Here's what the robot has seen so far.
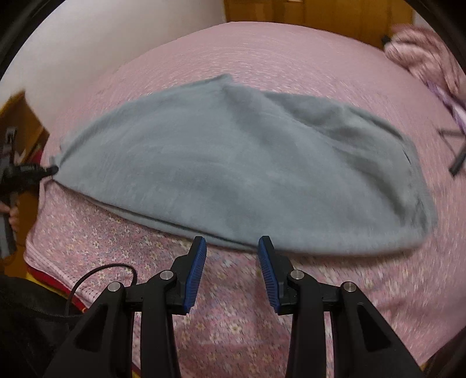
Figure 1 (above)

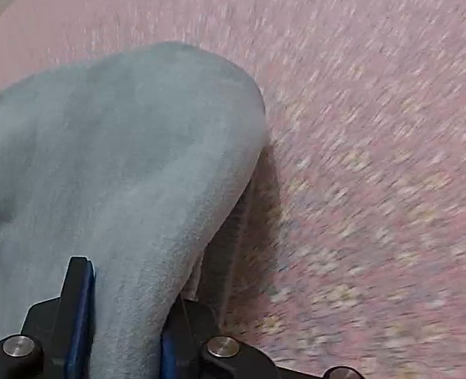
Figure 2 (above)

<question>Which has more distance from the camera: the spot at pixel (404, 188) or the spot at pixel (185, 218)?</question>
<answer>The spot at pixel (404, 188)</answer>
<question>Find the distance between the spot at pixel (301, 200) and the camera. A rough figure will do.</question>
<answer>Roughly 8 inches</answer>
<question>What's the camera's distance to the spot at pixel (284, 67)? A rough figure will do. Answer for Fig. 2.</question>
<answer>Roughly 11 inches</answer>
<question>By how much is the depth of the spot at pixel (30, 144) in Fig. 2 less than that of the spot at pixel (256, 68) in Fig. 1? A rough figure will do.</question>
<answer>5 inches</answer>
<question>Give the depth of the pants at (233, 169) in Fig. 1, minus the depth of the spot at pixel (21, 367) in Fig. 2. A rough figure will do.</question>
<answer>4 inches</answer>
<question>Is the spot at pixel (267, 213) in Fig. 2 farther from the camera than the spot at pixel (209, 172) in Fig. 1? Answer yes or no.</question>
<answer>Yes</answer>
